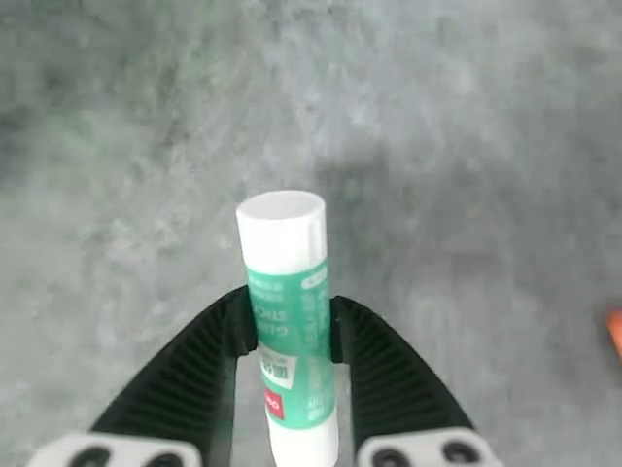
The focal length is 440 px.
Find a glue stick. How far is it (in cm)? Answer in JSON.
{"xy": [284, 283], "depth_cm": 11.0}
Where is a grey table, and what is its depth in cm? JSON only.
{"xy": [466, 117], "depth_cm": 11.7}
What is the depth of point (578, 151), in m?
0.120
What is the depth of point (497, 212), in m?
0.130
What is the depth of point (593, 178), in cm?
12.4
